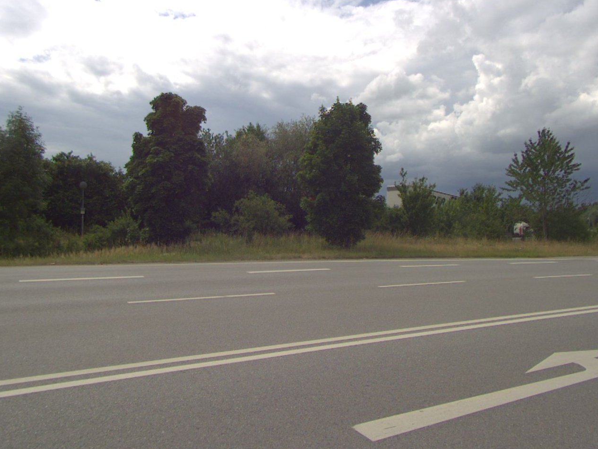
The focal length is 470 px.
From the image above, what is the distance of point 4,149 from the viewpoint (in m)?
22.9

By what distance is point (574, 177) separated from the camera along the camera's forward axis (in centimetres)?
3954

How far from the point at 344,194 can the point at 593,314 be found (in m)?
18.9

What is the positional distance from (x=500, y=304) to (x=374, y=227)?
28.9m

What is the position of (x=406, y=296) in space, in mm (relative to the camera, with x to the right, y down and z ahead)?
(2046, 1336, 9370)

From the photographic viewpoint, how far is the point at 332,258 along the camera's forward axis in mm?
17504

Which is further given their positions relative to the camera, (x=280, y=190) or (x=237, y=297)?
(x=280, y=190)

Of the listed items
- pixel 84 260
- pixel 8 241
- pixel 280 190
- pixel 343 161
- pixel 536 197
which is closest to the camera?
pixel 84 260

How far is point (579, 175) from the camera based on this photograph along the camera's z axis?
3921 cm

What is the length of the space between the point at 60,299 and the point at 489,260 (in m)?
15.7

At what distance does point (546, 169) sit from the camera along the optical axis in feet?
132

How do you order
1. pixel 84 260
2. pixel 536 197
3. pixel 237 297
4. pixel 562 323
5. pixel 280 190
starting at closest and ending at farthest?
pixel 562 323, pixel 237 297, pixel 84 260, pixel 280 190, pixel 536 197

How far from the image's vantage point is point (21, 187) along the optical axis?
2277cm

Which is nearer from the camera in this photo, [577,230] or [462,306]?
[462,306]

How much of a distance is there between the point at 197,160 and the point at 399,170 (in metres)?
19.5

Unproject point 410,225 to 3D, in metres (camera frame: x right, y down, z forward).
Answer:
(8.67, 0.08, 38.35)

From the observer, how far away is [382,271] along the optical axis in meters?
13.8

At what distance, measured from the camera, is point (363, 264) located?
50.6 feet

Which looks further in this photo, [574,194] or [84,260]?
[574,194]

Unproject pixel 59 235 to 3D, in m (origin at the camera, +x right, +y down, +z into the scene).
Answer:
(-13.57, 0.62, 25.08)

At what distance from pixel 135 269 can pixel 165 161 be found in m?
11.8

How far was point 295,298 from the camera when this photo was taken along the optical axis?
8.66m

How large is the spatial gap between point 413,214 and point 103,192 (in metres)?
23.2
